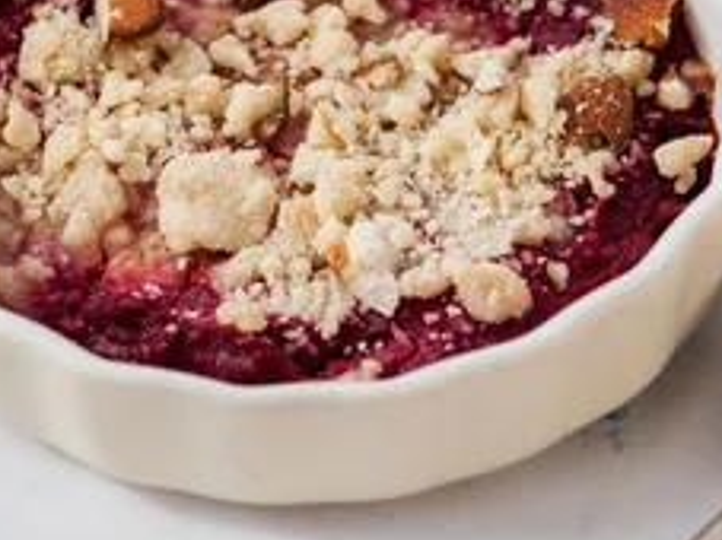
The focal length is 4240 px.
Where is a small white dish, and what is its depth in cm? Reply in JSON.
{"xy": [310, 414], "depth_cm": 52.2}
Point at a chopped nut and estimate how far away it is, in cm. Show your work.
Position in the image: (214, 201)
Edge pixels: (160, 211), (275, 189)
Apparent size = √((275 - 160)² + (211 - 189)²) = 117 px
Real size ≈ 1.5 cm
Depth = focal length × real size / apparent size = 4240 × 1.5 / 117 = 54.4 cm
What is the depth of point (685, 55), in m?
0.577
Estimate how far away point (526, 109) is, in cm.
56.4
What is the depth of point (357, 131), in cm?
56.4
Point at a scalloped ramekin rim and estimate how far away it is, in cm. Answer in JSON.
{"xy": [306, 395], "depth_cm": 52.1}
